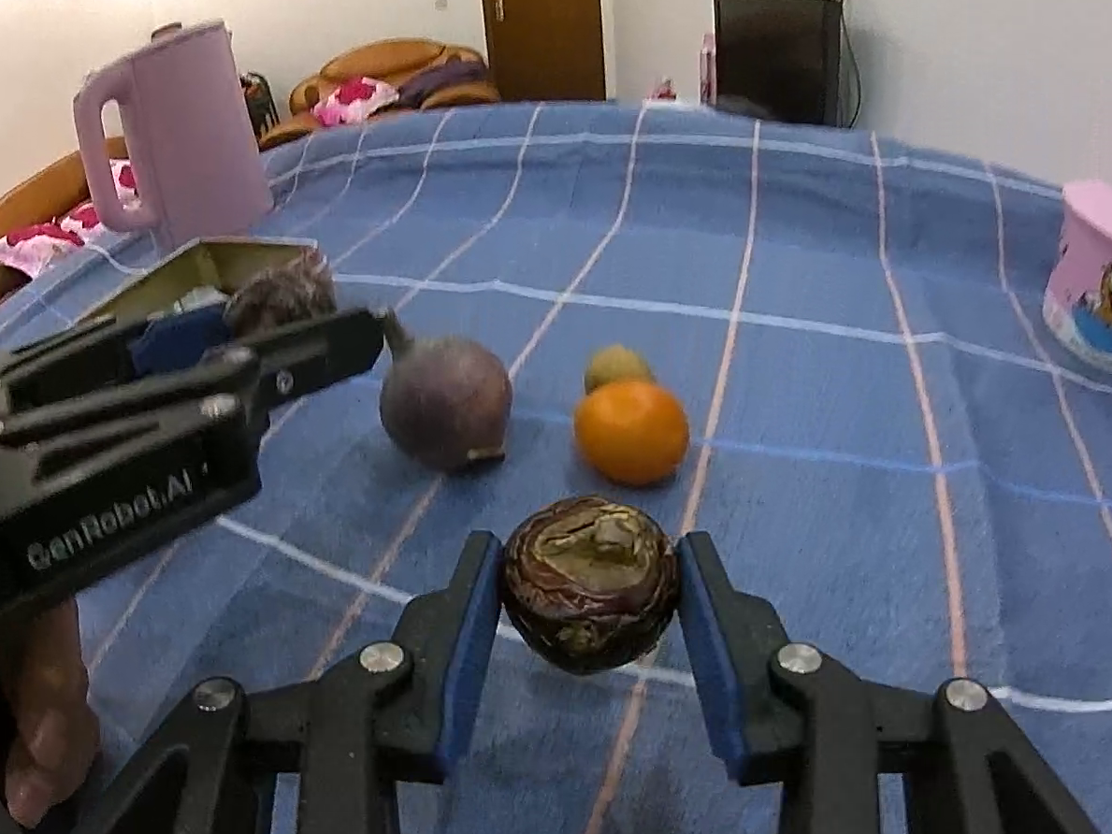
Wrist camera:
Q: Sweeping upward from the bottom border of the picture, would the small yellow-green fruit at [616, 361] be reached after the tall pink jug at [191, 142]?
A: no
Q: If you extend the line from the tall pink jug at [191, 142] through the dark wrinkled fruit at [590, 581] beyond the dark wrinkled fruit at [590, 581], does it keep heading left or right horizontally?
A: right
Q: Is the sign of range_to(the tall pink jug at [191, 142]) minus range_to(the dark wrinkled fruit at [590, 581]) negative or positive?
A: positive
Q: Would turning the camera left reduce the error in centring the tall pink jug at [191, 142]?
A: yes
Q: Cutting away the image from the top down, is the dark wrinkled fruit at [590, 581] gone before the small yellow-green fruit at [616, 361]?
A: no
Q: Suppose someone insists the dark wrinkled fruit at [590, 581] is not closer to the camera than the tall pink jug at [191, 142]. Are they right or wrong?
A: wrong
